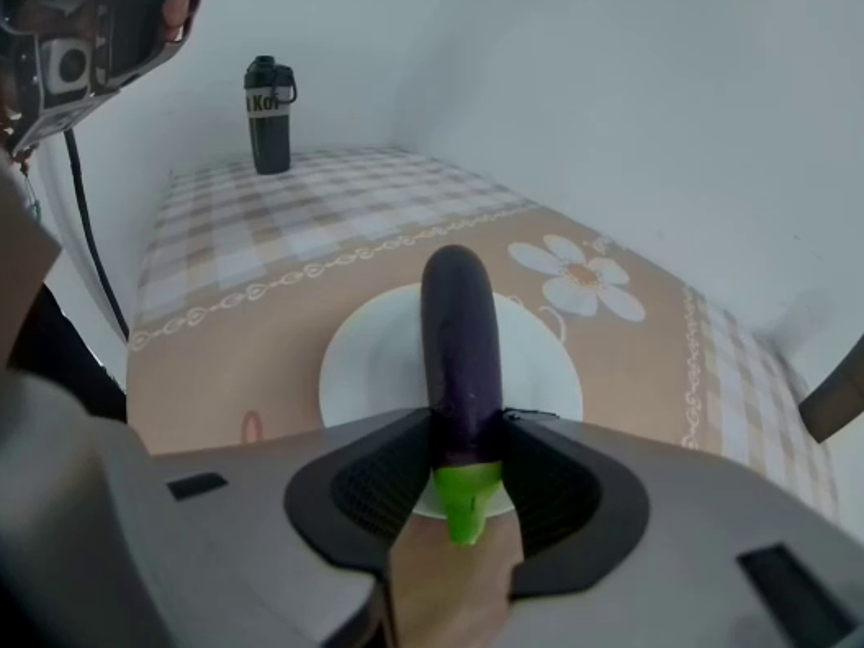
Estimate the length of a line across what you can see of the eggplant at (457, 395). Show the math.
Physical size ≈ 3.4 cm
Edges: (428, 397), (501, 392)
Apparent size = √((501 − 428)² + (397 − 392)²) = 73 px
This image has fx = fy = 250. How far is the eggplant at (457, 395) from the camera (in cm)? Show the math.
Distance from the camera = focal length × physical size ÷ apparent size = 250 × 3.4 ÷ 73 = 11.6 cm
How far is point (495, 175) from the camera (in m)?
0.552
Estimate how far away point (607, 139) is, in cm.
36.6
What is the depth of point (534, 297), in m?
0.255
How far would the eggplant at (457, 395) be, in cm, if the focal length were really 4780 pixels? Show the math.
Distance from the camera = focal length × physical size ÷ apparent size = 4780 × 3.4 ÷ 73 = 222.6 cm
